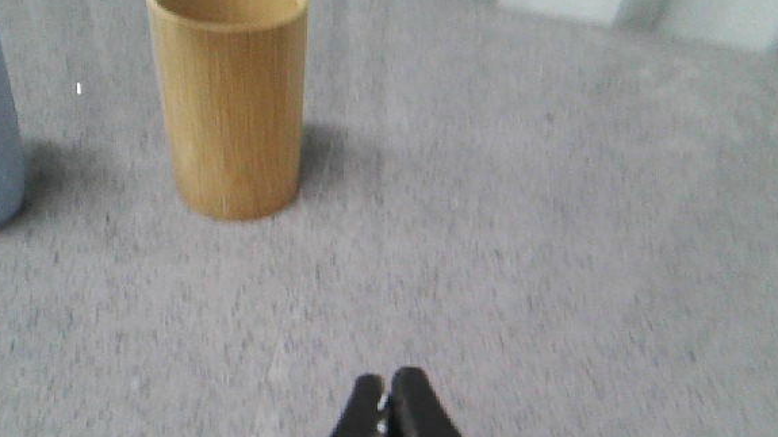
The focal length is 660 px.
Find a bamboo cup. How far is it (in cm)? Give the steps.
Position in the image: (244, 175)
Endpoints: (160, 87), (303, 87)
Apparent span = 303 - 160 = 143 px
Real span: about 7.9 cm
Depth = focal length * real span / apparent span = 660 * 7.9 / 143 = 36.5 cm
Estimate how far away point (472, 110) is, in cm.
54.1
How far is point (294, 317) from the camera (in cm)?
36.6
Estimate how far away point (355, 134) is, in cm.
49.7
